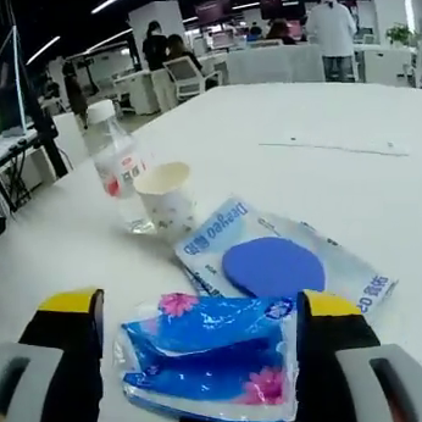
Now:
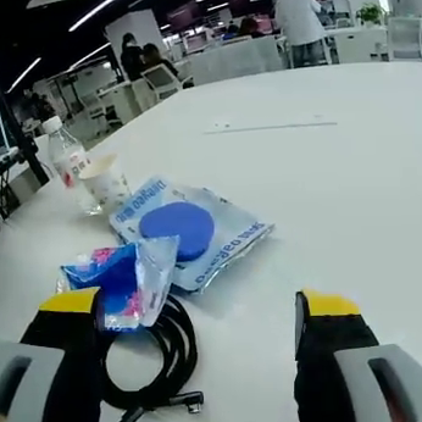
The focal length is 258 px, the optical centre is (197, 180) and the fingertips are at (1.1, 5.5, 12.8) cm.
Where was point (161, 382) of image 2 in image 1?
out of view
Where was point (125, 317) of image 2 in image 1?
[244, 407]
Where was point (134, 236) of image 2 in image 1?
[217, 279]
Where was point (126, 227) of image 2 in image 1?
[203, 265]
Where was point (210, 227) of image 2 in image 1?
[320, 274]
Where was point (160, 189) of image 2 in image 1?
[240, 215]
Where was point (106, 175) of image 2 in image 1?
[176, 192]
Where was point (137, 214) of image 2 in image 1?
[213, 246]
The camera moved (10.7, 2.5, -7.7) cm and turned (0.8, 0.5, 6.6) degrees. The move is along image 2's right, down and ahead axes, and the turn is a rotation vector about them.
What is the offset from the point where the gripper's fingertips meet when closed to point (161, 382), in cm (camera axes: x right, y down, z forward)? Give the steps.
Match in image 1: out of view, so can't triangulate
Depth by eye ≈ 14.2 cm
Right of the camera ≈ -2.6 cm
Down from the camera ≈ 14.5 cm
Offset = (right, down, depth) − fingertips = (-2.6, 14.5, 14.2) − (1.1, 5.5, 12.8) = (-3.7, 9.0, 1.4) cm
Would closing now pinch that exact spot? no
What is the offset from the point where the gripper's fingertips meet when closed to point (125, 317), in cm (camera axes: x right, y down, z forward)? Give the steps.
Match in image 1: (244, 407)
Lens distortion: too large to triangulate
Depth by eye ≈ 19.1 cm
Right of the camera ≈ -6.2 cm
Down from the camera ≈ 11.7 cm
Offset = (right, down, depth) − fingertips = (-6.2, 11.7, 19.1) − (1.1, 5.5, 12.8) = (-7.3, 6.2, 6.3) cm
Would closing now pinch that exact spot? no
